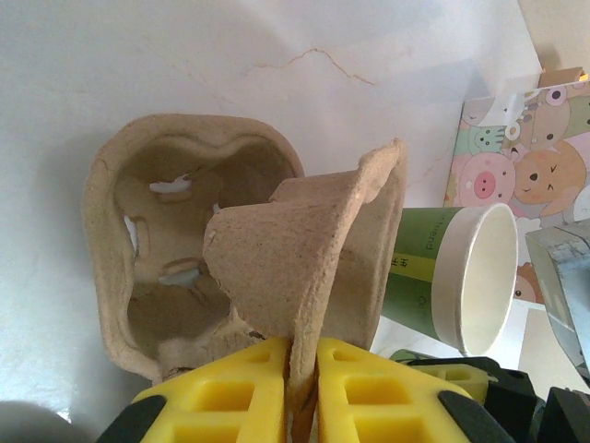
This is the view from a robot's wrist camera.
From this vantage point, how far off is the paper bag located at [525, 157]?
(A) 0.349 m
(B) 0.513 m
A
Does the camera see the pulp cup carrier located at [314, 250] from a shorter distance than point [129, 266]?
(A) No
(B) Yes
B
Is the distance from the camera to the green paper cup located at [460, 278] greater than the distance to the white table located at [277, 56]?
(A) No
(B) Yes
A
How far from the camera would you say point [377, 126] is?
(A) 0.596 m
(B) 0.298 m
B
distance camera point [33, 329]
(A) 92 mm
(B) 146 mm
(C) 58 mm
B
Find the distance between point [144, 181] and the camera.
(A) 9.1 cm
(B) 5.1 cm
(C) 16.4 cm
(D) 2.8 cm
C
